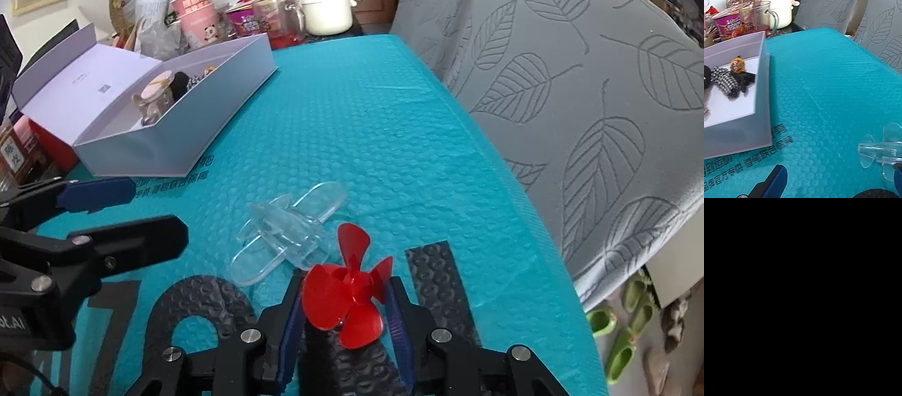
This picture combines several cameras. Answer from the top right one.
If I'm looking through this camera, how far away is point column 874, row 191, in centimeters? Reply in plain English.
Seen from the camera, point column 874, row 191 lies at a depth of 12.4 cm.
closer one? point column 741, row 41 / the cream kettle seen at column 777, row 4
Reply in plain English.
Between point column 741, row 41 and the cream kettle seen at column 777, row 4, the one more in the foreground is point column 741, row 41.
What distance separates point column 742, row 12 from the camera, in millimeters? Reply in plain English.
Along the camera's viewing axis, point column 742, row 12 is 323 mm out.
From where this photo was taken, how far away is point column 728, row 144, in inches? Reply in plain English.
From the lens, point column 728, row 144 is about 6.2 in away.
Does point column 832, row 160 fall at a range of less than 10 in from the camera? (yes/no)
yes
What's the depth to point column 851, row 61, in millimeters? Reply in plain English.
From the viewpoint of this photo, point column 851, row 61 is 280 mm away.
